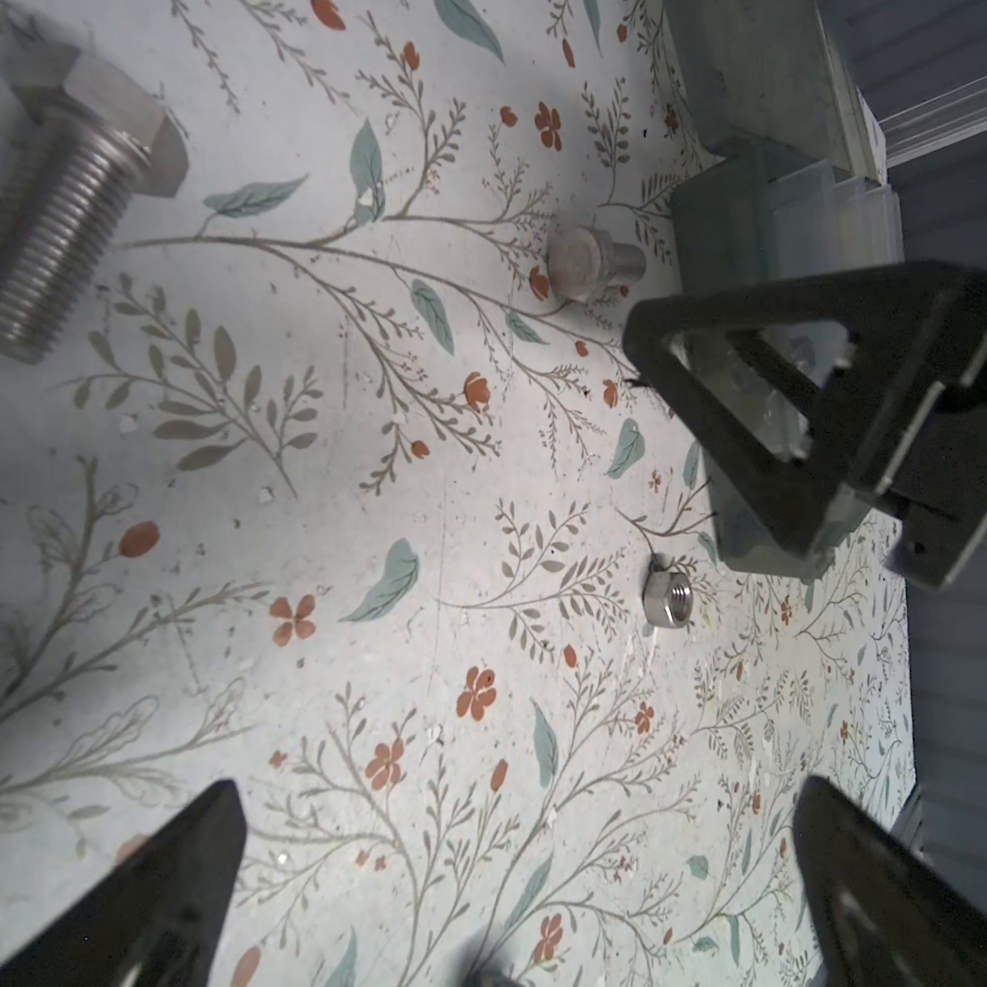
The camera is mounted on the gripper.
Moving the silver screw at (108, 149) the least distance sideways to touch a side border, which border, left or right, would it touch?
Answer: left
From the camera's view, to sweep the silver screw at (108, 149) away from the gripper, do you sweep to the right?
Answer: no
